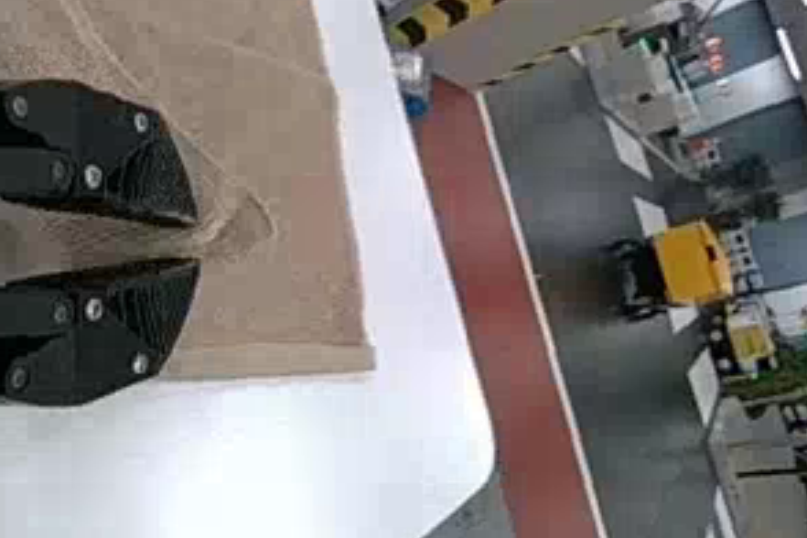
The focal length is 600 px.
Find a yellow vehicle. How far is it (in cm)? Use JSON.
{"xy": [673, 264], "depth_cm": 428.4}
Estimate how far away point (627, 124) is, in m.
7.32
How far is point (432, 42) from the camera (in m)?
2.47
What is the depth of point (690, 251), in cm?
423.4
